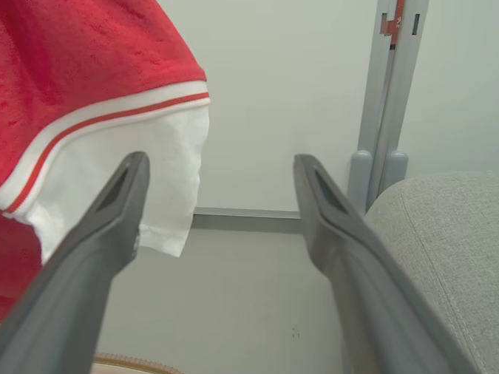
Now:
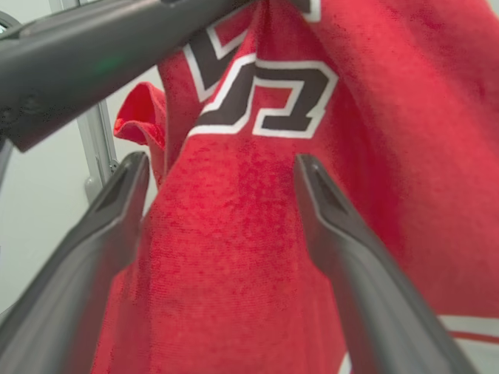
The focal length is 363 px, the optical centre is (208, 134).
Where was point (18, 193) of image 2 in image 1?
out of view
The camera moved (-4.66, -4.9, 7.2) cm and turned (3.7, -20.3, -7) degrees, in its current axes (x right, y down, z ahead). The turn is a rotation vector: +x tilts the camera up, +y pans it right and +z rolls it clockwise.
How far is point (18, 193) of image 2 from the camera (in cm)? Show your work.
In image 1: out of view, so can't triangulate
Depth: about 70.3 cm
